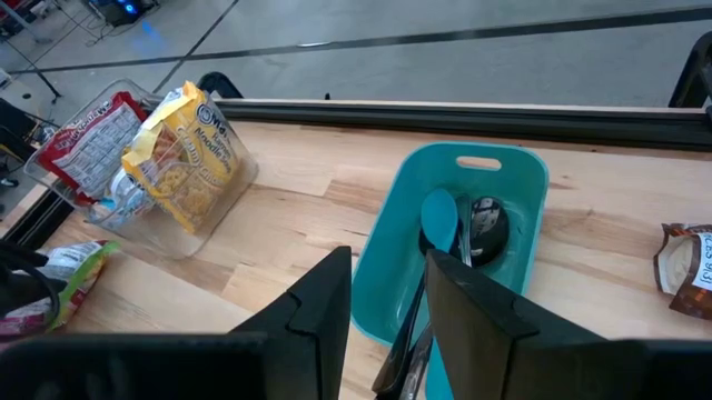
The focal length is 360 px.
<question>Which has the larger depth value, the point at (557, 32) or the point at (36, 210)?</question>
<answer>point at (557, 32)</answer>
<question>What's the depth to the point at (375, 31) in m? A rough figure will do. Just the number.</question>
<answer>2.2</answer>
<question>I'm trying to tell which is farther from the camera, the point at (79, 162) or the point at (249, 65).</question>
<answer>point at (249, 65)</answer>
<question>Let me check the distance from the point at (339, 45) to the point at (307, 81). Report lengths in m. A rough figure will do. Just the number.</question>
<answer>0.3</answer>
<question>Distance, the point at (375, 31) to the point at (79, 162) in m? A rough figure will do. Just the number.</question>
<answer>2.0</answer>
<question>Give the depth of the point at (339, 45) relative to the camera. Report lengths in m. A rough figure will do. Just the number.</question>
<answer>2.2</answer>
